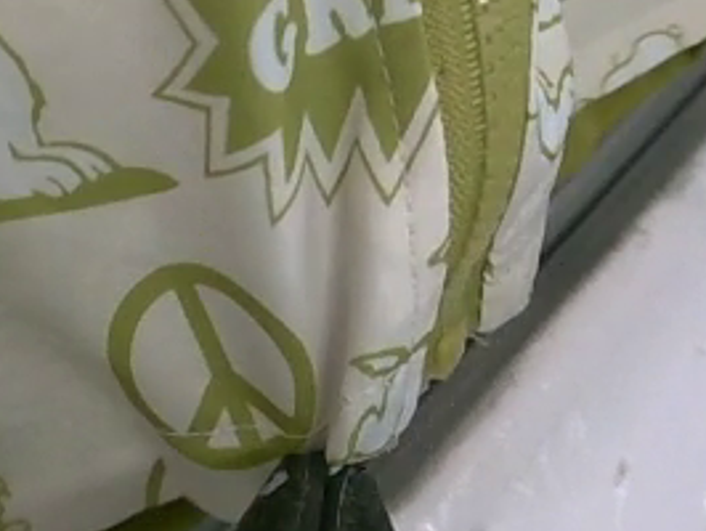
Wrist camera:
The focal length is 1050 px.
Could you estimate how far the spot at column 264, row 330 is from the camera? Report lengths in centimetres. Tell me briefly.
Roughly 14.7 centimetres from the viewpoint.
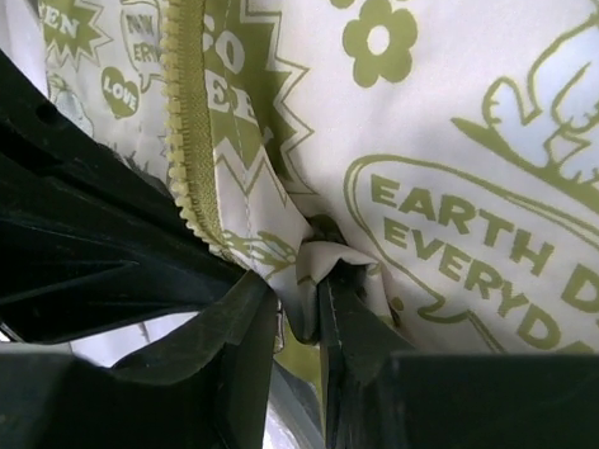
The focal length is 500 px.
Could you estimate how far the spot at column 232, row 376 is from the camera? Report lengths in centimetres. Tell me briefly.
Roughly 7.6 centimetres from the viewpoint.
